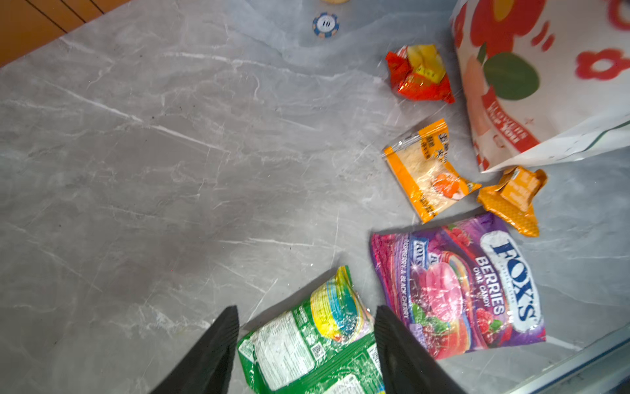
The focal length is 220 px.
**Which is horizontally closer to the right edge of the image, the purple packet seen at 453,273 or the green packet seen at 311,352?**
the purple packet

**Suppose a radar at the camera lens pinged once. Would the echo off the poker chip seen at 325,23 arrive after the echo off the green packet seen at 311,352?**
yes

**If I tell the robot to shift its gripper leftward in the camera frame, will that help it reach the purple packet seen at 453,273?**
no

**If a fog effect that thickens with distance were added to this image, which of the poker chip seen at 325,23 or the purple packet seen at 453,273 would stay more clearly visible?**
the purple packet

